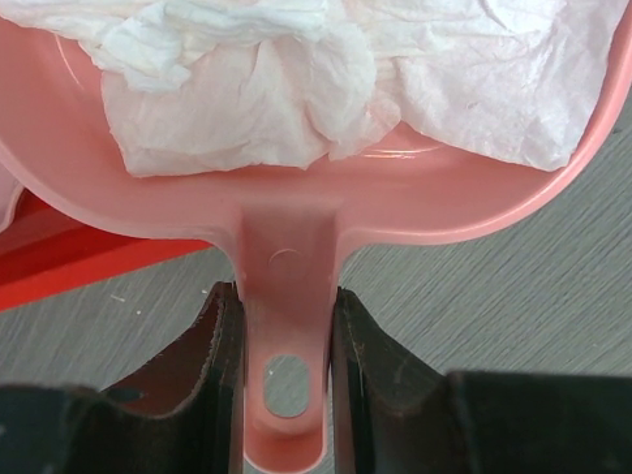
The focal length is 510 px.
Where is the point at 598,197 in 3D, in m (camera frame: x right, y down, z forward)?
(0.148, -0.021, 0.269)

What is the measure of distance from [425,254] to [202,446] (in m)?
0.247

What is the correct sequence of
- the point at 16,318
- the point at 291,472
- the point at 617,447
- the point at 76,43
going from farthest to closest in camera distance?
1. the point at 16,318
2. the point at 291,472
3. the point at 76,43
4. the point at 617,447

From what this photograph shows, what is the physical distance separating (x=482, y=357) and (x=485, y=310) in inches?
1.30

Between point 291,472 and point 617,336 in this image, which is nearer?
point 291,472

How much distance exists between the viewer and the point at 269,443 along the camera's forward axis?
14.6 cm

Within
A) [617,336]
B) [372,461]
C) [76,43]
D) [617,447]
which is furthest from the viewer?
[617,336]

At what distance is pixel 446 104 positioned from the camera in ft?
0.371

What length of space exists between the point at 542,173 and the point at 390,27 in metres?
0.046

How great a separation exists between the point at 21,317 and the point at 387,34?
37.4 cm

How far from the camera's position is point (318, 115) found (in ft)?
0.380

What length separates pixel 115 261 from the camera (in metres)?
0.249

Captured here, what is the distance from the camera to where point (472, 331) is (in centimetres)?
31.2

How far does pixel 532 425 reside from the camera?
3.3 cm

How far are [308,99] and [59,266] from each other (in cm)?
20.2

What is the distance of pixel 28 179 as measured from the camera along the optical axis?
0.363ft

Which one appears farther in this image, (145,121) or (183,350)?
(145,121)

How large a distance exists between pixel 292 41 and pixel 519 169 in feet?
0.194

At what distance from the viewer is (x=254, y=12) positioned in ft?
0.339

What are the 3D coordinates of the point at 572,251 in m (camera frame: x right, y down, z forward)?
(0.141, 0.008, 0.283)

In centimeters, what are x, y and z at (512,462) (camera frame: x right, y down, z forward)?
(1.3, 1.5, 3.3)

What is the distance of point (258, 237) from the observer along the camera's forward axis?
123mm

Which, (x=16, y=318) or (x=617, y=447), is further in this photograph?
(x=16, y=318)
